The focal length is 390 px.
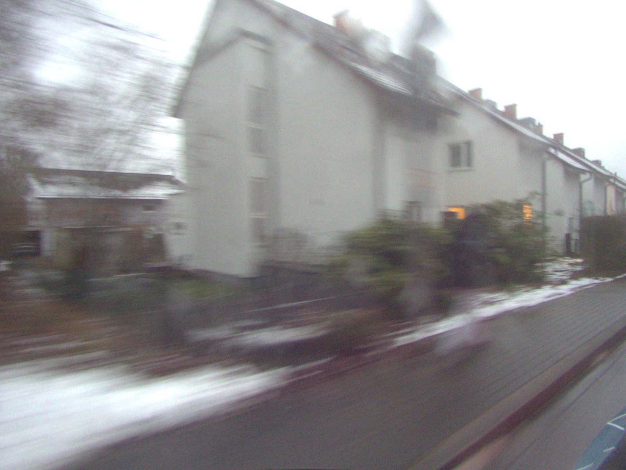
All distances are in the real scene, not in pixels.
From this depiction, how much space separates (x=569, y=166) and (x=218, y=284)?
745 inches

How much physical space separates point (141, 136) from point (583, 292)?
42.0 feet

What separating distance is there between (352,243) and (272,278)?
13.3 feet

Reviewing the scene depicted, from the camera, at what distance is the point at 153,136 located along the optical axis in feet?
34.8

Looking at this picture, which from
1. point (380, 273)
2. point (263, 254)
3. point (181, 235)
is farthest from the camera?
point (181, 235)

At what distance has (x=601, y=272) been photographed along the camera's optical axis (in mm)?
11951

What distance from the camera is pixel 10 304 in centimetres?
855

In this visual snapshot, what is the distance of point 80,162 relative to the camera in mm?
10592

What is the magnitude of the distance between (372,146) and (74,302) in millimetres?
8615

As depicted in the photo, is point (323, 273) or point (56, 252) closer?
point (323, 273)

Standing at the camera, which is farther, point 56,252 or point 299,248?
point 56,252

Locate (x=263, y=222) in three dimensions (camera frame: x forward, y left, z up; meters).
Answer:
(12.43, 1.60, 0.39)

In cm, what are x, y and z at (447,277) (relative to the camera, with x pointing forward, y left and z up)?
(455, -156, -48)

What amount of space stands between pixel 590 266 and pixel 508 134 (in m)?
5.90

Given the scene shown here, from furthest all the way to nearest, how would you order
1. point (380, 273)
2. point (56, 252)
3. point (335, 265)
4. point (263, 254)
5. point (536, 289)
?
point (56, 252) → point (263, 254) → point (536, 289) → point (335, 265) → point (380, 273)

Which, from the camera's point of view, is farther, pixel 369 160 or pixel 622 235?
pixel 622 235

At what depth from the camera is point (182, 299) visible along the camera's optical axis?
1058cm

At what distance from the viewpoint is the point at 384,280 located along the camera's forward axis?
19.3 feet

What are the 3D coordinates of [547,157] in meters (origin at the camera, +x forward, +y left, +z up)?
(17.85, -10.71, 3.41)

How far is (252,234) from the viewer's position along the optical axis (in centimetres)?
1206

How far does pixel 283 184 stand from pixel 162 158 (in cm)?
380

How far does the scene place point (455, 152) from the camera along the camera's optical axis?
1816 cm

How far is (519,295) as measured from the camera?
788cm
